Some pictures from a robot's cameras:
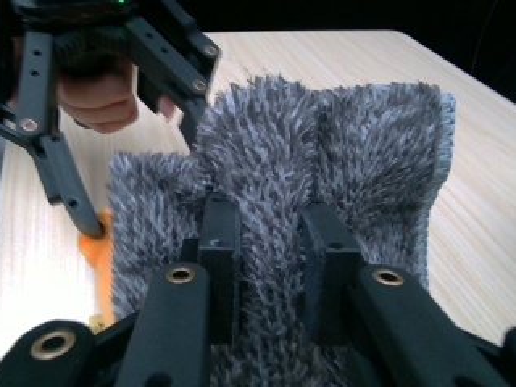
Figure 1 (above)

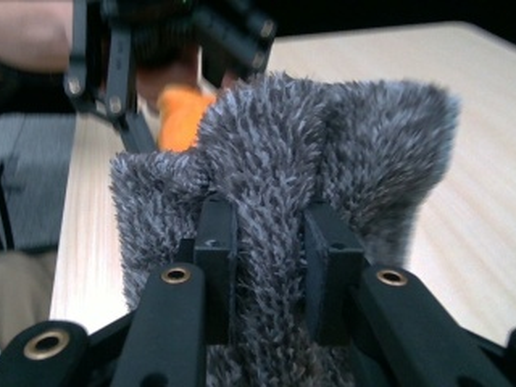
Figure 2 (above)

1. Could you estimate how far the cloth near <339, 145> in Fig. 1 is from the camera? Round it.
4 inches
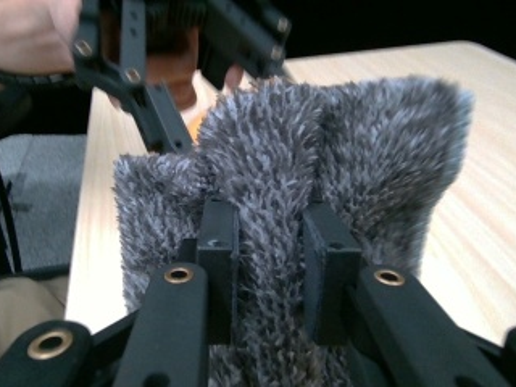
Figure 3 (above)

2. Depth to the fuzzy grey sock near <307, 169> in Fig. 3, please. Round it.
4 inches
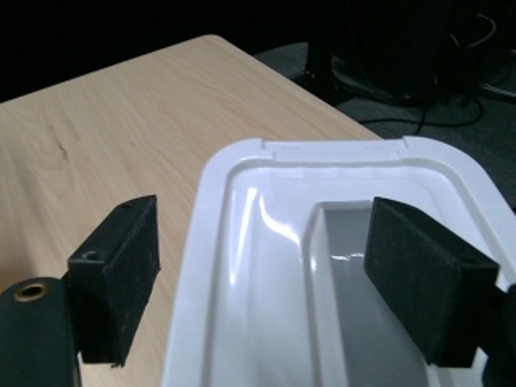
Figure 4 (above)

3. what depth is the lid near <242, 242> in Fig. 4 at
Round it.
7 inches
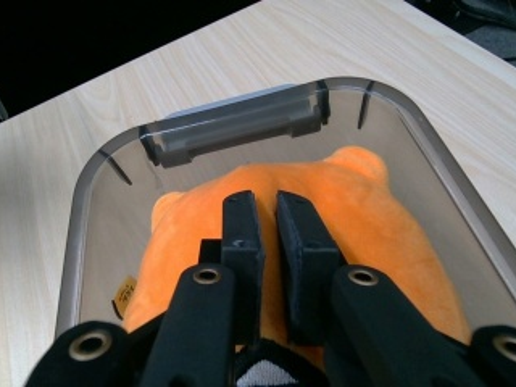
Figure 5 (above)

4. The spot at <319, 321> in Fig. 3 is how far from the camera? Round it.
3 inches
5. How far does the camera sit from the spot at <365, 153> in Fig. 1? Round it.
4 inches
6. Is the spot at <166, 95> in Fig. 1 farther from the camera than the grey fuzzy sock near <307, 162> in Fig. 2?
yep
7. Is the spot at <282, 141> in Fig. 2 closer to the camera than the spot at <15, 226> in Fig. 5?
yep
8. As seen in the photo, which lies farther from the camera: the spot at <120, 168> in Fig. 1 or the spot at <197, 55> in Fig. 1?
the spot at <197, 55> in Fig. 1
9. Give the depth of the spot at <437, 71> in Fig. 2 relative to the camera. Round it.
19 inches
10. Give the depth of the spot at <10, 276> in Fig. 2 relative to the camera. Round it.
12 inches
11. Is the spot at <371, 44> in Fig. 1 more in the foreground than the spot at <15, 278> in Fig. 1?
nope
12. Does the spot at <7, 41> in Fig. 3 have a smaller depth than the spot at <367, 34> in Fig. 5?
yep
